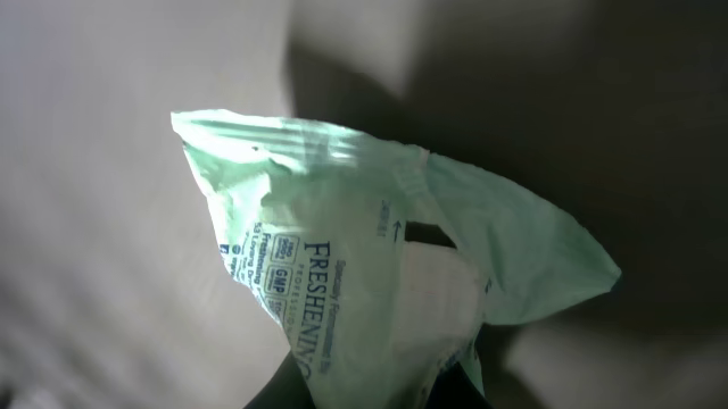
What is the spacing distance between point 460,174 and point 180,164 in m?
0.07

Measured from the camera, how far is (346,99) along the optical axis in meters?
0.08

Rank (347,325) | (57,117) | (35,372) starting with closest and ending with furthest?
(347,325), (57,117), (35,372)

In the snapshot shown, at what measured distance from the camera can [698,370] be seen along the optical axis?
0.285ft

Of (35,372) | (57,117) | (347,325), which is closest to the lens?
(347,325)

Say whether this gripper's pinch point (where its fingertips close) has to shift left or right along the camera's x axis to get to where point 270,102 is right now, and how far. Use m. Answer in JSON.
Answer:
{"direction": "left", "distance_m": 0.020}

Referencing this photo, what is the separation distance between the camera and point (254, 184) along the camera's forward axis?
0.245 ft

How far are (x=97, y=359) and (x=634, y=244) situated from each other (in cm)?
17.7

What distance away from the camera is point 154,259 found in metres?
0.11

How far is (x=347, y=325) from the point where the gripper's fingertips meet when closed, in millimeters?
36

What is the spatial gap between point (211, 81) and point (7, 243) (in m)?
0.10

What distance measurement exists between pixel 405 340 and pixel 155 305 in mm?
94

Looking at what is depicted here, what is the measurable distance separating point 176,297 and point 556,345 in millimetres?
108

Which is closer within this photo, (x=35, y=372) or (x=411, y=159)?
(x=411, y=159)

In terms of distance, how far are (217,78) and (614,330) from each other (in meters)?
0.10

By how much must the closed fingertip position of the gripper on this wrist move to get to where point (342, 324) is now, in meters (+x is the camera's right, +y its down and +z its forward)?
(-0.003, -0.014, -0.033)

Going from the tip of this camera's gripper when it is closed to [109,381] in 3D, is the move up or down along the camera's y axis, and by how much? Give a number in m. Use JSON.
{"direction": "down", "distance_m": 0.036}

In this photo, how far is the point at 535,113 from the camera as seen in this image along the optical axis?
71 mm

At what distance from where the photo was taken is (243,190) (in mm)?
75

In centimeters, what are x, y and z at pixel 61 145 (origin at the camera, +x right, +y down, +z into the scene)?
(-8.0, -1.6, 9.6)

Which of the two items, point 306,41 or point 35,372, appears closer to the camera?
point 306,41

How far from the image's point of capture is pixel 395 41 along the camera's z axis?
69 millimetres

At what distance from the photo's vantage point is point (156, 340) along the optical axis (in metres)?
0.13

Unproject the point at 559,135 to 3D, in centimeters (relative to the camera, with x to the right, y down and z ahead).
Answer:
(3.8, -1.4, 7.2)

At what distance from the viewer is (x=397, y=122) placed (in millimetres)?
76

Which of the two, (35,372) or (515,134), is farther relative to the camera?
(35,372)

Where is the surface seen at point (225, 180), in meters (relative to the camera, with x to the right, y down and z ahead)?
(-0.029, -0.005, 0.077)
